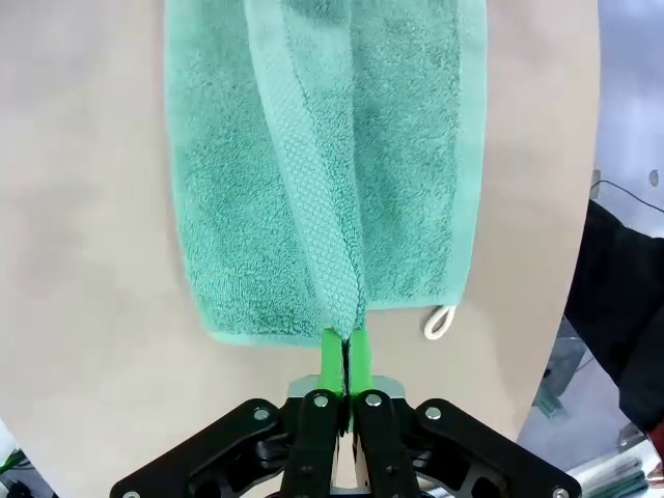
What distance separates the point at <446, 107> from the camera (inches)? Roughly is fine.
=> About 8 in
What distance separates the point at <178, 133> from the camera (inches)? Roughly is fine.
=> About 8 in
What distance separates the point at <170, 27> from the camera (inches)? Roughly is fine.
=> About 7 in
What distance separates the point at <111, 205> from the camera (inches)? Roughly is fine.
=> About 8 in
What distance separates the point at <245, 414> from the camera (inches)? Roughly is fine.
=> About 4 in
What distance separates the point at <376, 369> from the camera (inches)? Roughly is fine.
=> About 11 in
